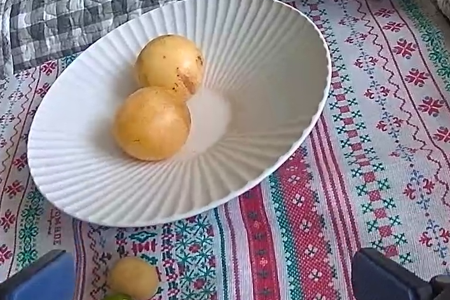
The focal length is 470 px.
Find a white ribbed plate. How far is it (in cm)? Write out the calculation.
Position in the image: (260, 99)
Opposite edges: (35, 182), (322, 38)
Apparent span = √((322 - 35)² + (182 - 38)²) = 321 px
True span ≈ 20.6 cm
Distance from the camera = focal length × true span / apparent span = 470 × 20.6 / 321 = 30.2 cm
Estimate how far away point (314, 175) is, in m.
0.266
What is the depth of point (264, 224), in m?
0.264
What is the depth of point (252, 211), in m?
0.267
